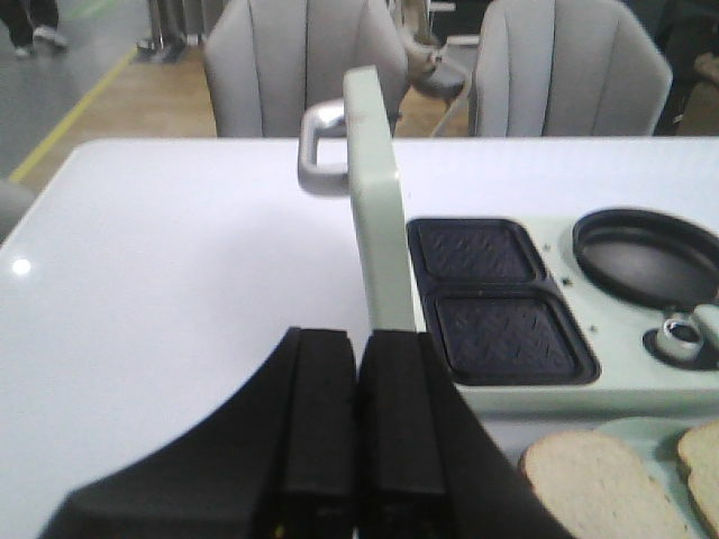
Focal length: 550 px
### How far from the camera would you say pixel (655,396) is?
449 mm

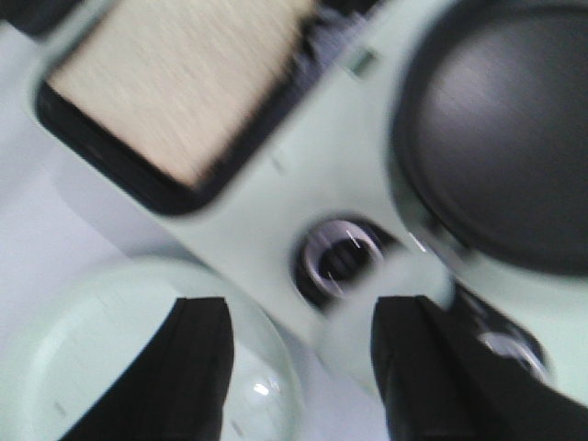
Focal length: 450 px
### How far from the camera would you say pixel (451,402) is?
76 mm

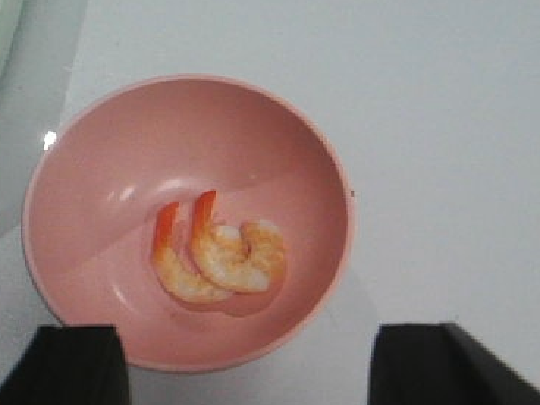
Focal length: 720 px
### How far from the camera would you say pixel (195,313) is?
330 mm

